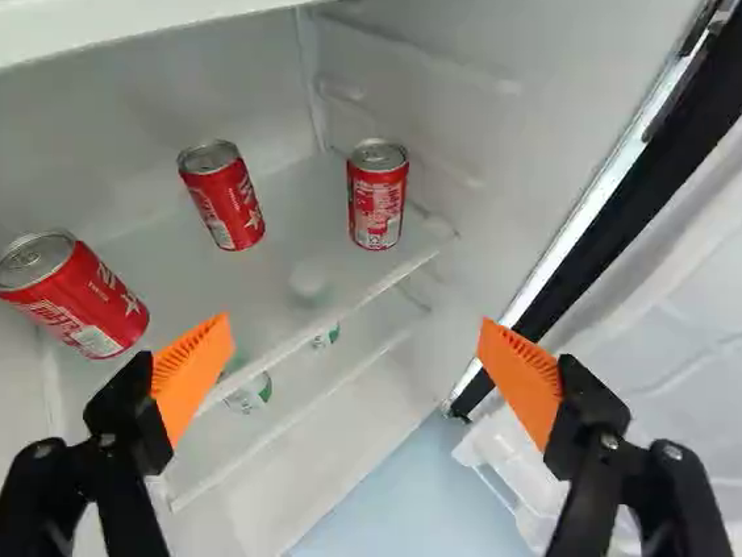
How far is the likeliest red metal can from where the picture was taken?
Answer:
Approximately 28.2 cm.
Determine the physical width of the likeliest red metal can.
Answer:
Approximately 5.4 cm.
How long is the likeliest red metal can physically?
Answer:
Approximately 11.1 cm.
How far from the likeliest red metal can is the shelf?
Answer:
Approximately 12.9 cm.
